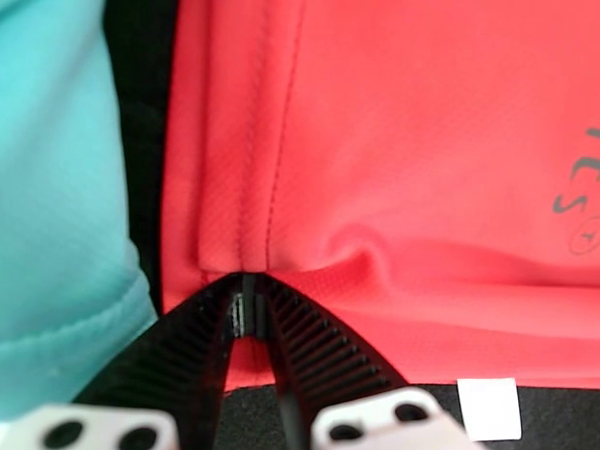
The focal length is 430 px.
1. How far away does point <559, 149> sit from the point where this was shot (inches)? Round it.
Looks like 6 in.
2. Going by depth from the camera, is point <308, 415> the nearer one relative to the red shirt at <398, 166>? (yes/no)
yes
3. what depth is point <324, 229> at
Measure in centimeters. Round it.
I'd say 13 cm.
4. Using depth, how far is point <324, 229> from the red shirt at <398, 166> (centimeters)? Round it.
Estimated: 3 cm.
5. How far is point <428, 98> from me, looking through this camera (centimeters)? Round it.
Close to 13 cm.
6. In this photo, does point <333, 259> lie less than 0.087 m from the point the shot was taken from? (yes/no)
no
